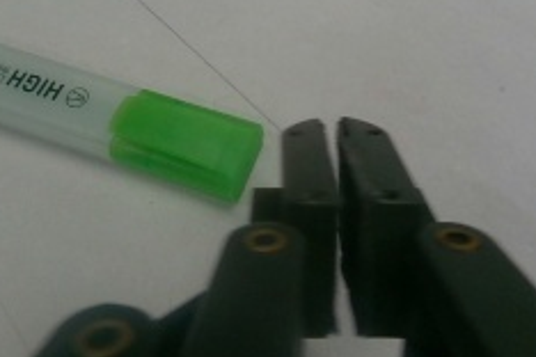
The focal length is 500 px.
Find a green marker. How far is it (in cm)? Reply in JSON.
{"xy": [106, 117], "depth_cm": 14.8}
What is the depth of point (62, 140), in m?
0.156
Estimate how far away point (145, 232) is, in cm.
14.7
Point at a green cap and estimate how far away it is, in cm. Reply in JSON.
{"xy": [179, 140], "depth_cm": 14.3}
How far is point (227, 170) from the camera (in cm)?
14.0
